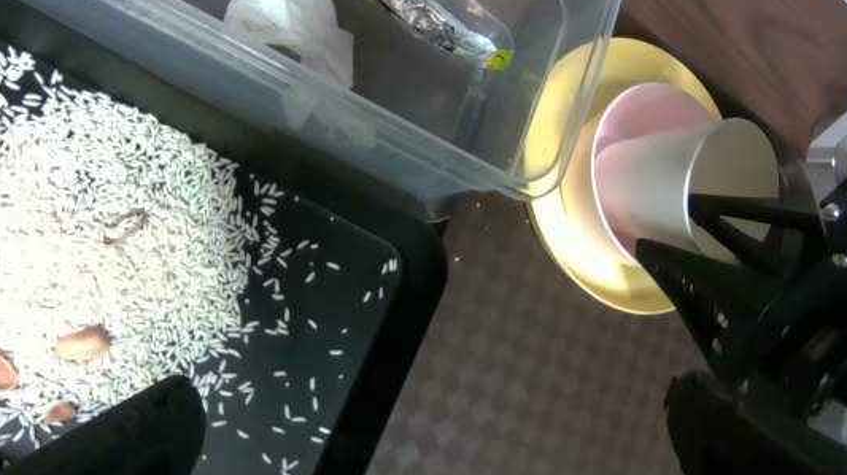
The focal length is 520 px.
The distance from the fingertips to the yellow plate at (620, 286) is 27 centimeters.
The distance from the fingertips to the white tissue is 22 centimeters.
The distance from the fingertips to the shallow black tray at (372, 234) is 20 centimeters.
